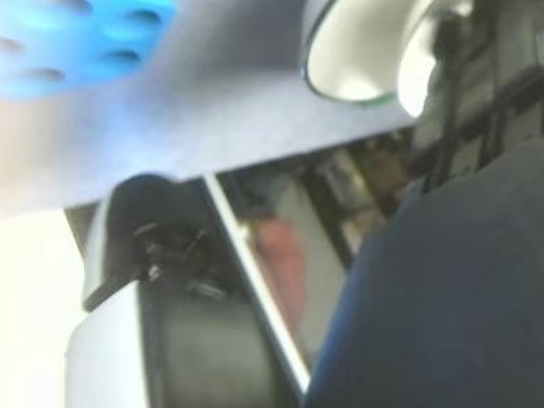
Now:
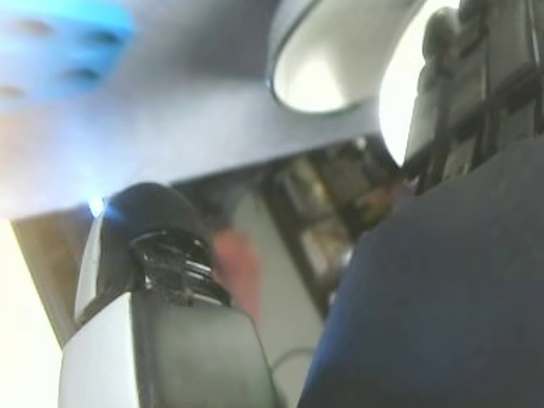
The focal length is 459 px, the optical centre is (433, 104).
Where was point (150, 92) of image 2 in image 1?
[191, 79]
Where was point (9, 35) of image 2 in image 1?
[45, 12]
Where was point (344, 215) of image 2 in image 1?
[384, 207]
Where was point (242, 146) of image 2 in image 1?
[283, 136]
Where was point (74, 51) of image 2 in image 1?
[114, 30]
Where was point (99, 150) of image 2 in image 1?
[143, 138]
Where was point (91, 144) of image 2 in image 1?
[134, 132]
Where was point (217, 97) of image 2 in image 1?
[258, 84]
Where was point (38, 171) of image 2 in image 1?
[82, 158]
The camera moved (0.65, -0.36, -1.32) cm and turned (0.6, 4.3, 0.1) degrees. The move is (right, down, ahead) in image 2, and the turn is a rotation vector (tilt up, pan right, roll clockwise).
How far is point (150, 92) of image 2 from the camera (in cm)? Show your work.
In image 1: (191, 79)
Lens distortion: small
With the camera's turn undone = (191, 79) rotated by (-0.6, -4.3, -0.1) degrees = (145, 83)
Parallax in y = 83 - 92 = -9 px, too small to triangulate
Depth ≈ 21.0 cm
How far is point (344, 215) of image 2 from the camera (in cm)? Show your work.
In image 1: (384, 207)
Lens distortion: small
With the camera's turn undone = (384, 207) rotated by (-0.6, -4.3, -0.1) degrees = (349, 213)
Parallax in x = 349 - 344 = 5 px, too small to triangulate
Depth ≈ 285.4 cm
